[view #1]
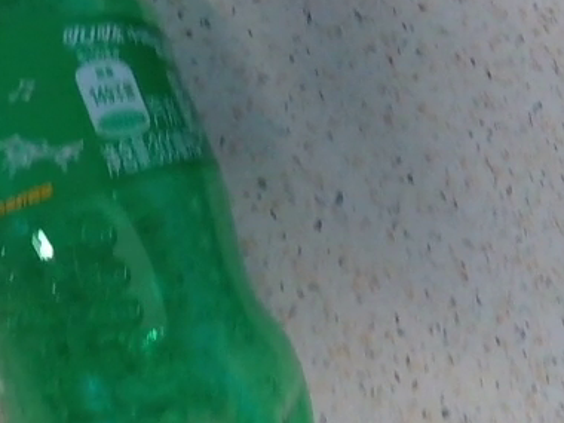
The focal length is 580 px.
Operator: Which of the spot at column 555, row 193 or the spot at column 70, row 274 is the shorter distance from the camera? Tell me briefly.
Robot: The spot at column 70, row 274, it seems.
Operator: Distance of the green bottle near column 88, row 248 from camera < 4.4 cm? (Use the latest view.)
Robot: no
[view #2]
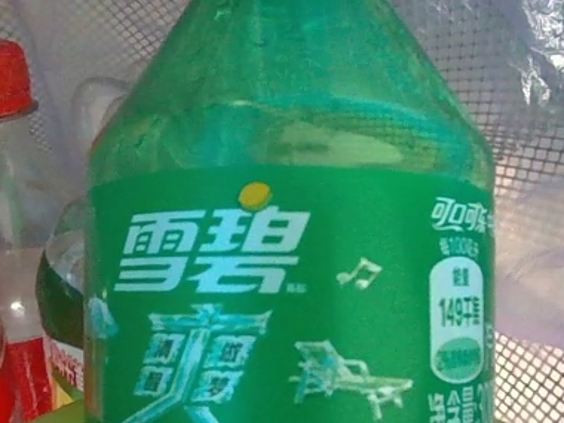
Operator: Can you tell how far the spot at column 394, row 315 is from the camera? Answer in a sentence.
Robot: It's 6.1 cm away.
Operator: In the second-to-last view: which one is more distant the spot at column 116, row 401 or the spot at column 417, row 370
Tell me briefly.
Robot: Looks like the spot at column 417, row 370.
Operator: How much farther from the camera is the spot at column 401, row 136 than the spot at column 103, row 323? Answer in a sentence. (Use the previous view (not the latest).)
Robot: It's 10.5 cm farther away.
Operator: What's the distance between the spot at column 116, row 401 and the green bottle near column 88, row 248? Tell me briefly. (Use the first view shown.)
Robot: Around 2.6 cm, point to point.
